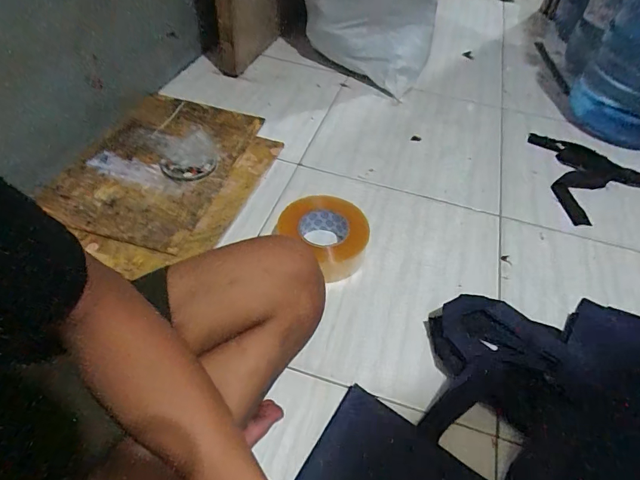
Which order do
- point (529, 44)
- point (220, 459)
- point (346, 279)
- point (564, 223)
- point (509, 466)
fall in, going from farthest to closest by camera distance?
point (529, 44) > point (564, 223) > point (346, 279) > point (509, 466) > point (220, 459)

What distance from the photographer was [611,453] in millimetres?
484

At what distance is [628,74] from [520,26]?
876 mm

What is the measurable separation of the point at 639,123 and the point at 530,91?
27.5 centimetres

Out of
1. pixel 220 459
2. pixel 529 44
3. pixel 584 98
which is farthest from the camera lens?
pixel 529 44

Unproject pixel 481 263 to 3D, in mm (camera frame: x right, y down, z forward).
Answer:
(262, 38, 648)

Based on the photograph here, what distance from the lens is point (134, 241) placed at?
64.6 cm

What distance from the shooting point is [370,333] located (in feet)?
1.902

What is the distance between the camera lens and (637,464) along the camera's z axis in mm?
476

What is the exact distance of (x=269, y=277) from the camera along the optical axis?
408mm

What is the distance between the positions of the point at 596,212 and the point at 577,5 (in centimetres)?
86.1

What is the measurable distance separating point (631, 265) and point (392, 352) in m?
0.476

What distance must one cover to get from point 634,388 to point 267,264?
20.45 inches

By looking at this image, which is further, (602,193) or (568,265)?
(602,193)

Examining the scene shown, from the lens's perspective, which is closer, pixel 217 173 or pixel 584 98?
pixel 217 173

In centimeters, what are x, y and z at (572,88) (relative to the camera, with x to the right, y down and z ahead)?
(66.7, -40.1, 104.8)

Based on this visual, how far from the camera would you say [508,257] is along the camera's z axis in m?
0.676

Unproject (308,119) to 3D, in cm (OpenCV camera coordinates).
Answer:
(-2.6, -27.8, 92.6)

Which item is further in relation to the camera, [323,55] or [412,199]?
[323,55]

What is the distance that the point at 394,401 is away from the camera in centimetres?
51.2

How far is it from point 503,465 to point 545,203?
523 millimetres

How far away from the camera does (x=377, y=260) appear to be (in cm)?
66.2

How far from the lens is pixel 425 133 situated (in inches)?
35.39
